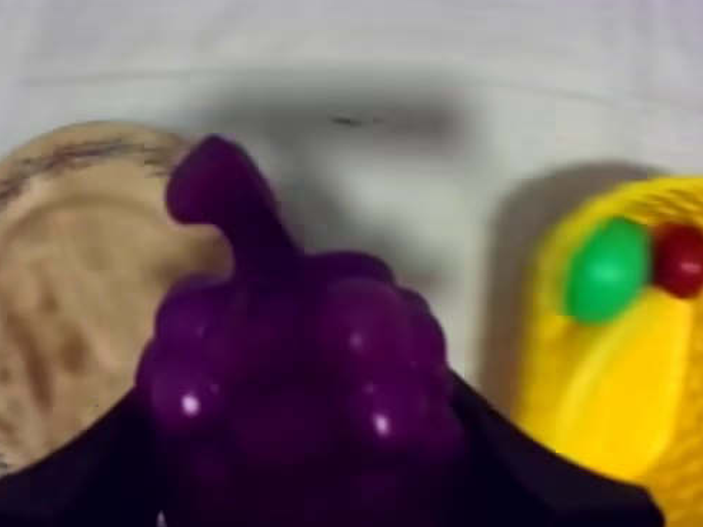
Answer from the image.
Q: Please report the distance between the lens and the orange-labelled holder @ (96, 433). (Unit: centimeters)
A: Not found
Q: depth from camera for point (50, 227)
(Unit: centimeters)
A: 34.4
